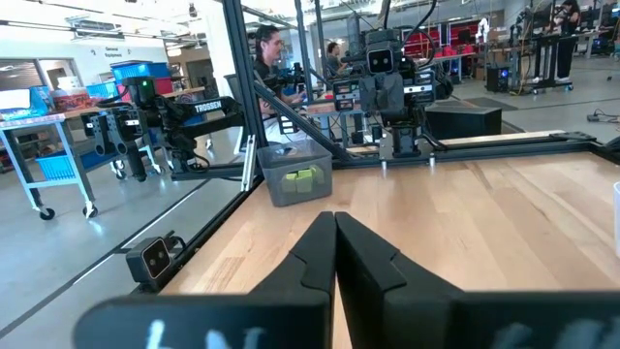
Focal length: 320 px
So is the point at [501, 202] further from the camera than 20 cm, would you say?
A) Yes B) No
A
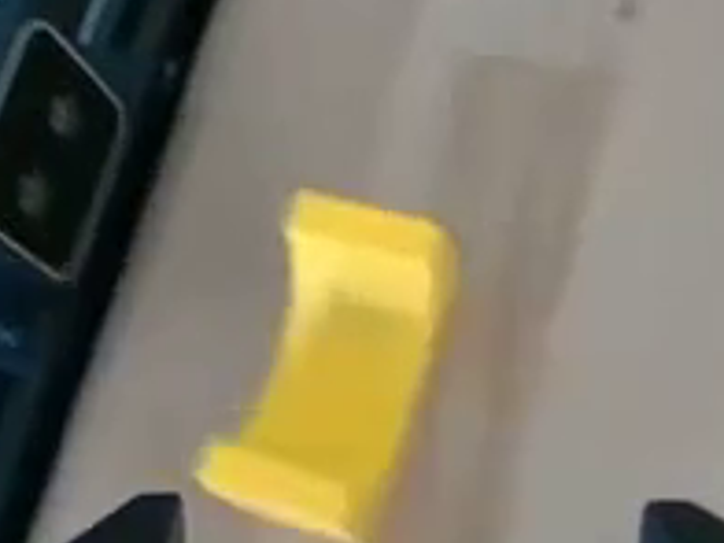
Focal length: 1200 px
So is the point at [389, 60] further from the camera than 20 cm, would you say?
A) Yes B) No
A
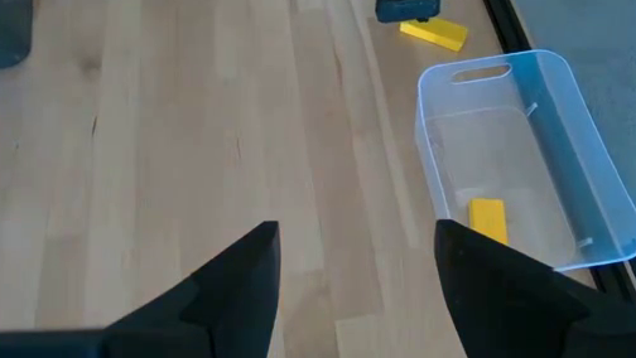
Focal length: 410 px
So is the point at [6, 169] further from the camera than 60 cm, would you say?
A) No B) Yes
A
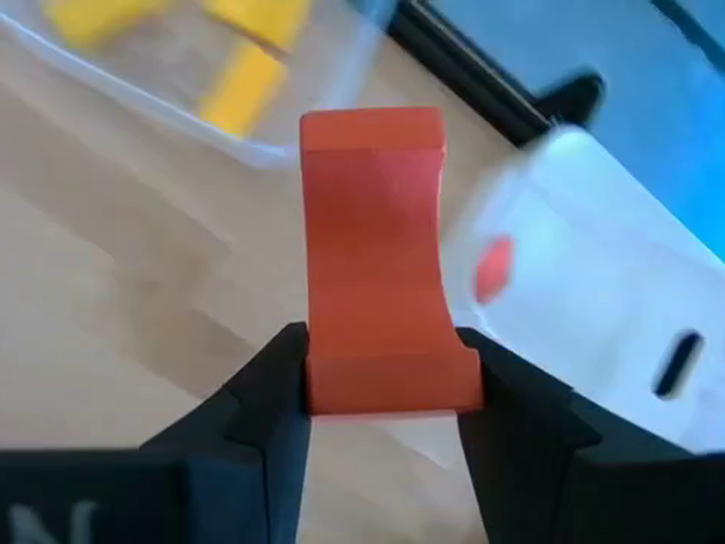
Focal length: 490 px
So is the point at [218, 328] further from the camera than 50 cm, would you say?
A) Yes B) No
B
